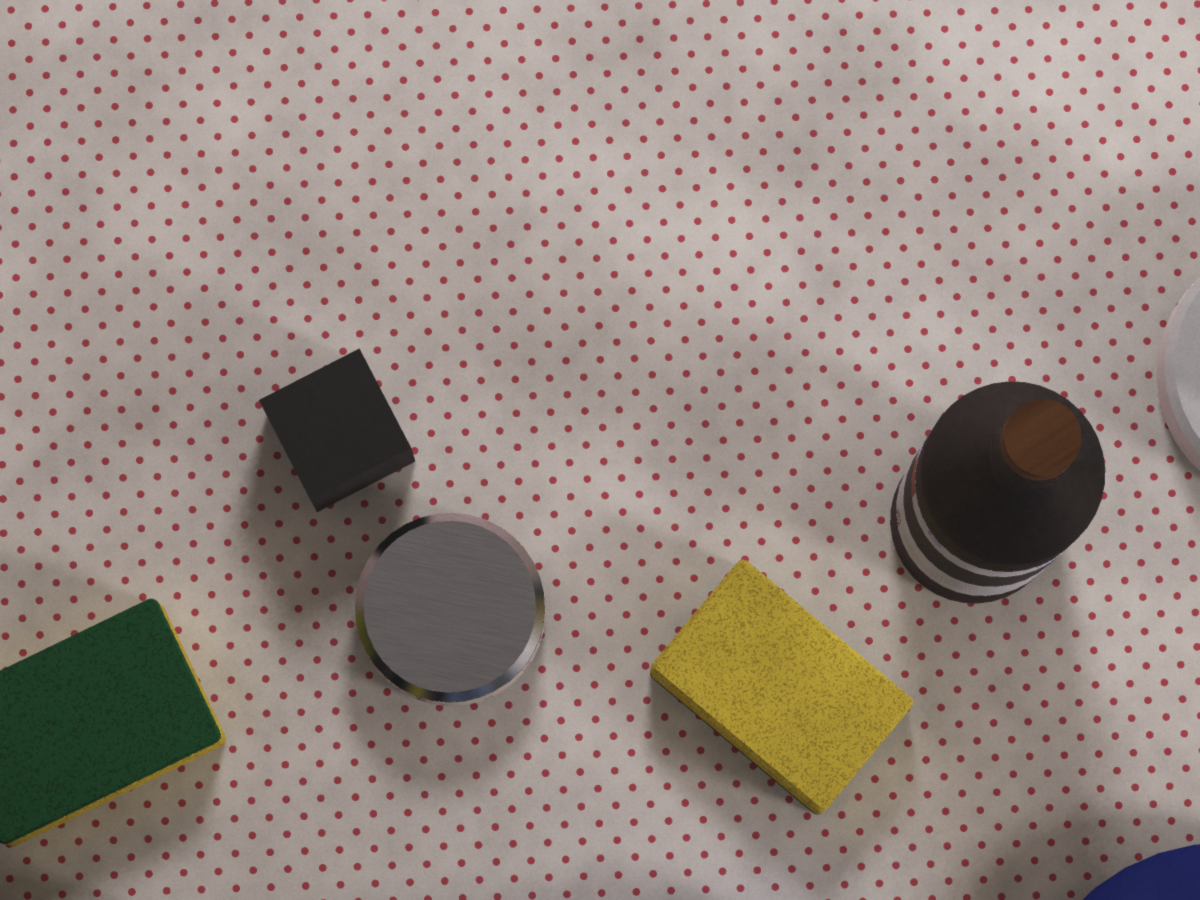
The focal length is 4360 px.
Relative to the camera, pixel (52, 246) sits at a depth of 7 feet.
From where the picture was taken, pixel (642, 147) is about 7 feet away.
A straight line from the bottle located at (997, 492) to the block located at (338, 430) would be 1 foot long.
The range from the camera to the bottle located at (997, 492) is 6 feet.
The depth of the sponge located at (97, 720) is 6 feet.
